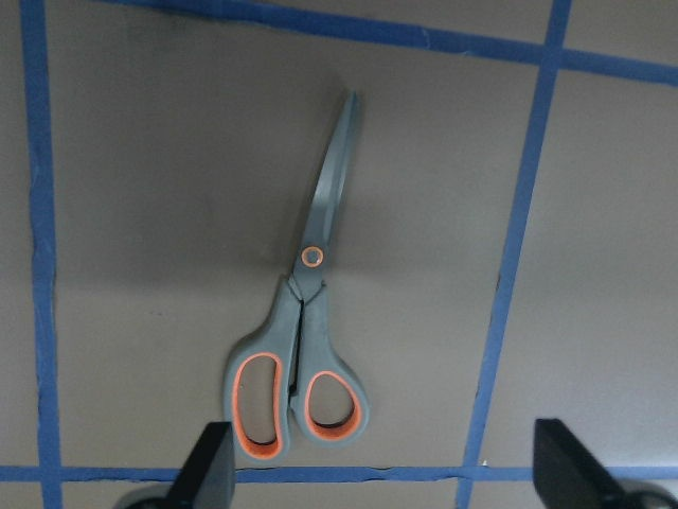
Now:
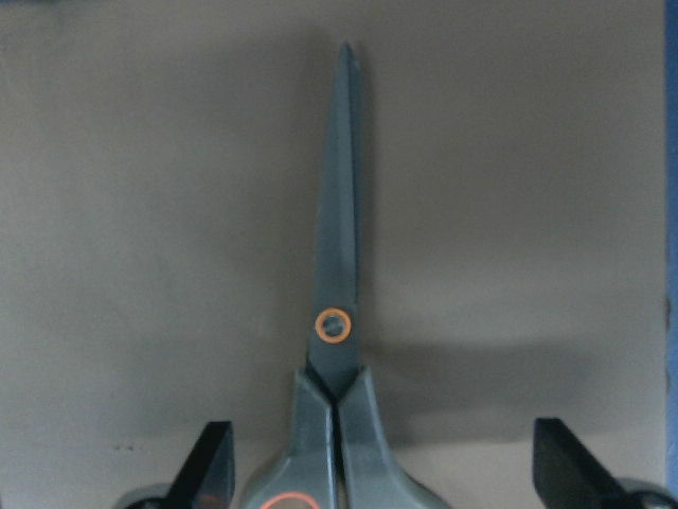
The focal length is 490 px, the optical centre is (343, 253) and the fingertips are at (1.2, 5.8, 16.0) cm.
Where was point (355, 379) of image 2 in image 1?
[318, 291]
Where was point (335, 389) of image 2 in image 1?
[305, 295]
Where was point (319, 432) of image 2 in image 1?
[290, 318]
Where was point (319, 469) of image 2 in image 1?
[286, 341]
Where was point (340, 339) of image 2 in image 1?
[314, 265]
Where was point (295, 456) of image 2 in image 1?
[272, 331]
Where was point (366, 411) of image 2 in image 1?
[320, 312]
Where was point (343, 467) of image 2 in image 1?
[300, 343]
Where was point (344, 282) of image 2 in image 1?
[323, 234]
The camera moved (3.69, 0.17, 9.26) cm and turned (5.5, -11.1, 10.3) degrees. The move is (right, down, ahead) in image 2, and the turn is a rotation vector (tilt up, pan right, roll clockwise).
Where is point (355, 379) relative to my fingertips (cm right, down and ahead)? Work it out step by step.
Match in image 1: (318, 291)
Lens distortion: small
Without the rotation = (318, 291) rotated by (-5.5, 11.1, -10.3) degrees = (425, 335)
Disparity in x = 425 − 355 = 70 px
Pixels from centre = 425 − 343 = 82 px
Depth = (focal length × move right − pixels from centre × move ahead) / disparity = (490 × 3.69 − 82 × 9.26) / 70 = (1808.1 − 759.32) / 70 = 1048.78 / 70 = 15.0 cm
Right of the camera = (x − centre x) × depth / focal length = (355 − 343) × 15.0 / 490 = 0.4 cm
Down from the camera = (y − centre y) × depth / focal length = (379 − 253) × 15.0 / 490 = 3.9 cm
From the fingertips = (right, down, depth) − fingertips = (0.4, 3.9, 15.0) − (1.2, 5.8, 16.0) = (-0.8, -1.9, -1.0) cm
Between the fingers? no
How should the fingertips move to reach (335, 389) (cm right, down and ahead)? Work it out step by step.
Match in image 1: (305, 295)
Lens distortion: small
Without the rotation = (305, 295) rotated by (-5.5, 11.1, -10.3) degrees = (413, 341)
Disparity in x = 413 − 335 = 78 px
Pixels from centre = 413 − 343 = 70 px
Depth = (focal length × move right − pixels from centre × move ahead) / disparity = (490 × 3.69 − 70 × 9.26) / 78 = (1808.1 − 648.2) / 78 = 1159.9 / 78 = 14.9 cm
Right of the camera = (x − centre x) × depth / focal length = (335 − 343) × 14.9 / 490 = -0.2 cm
Down from the camera = (y − centre y) × depth / focal length = (389 − 253) × 14.9 / 490 = 4.1 cm
From the fingertips = (right, down, depth) − fingertips = (-0.2, 4.1, 14.9) − (1.2, 5.8, 16.0) = (-1.4, -1.7, -1.1) cm
Between the fingers? no
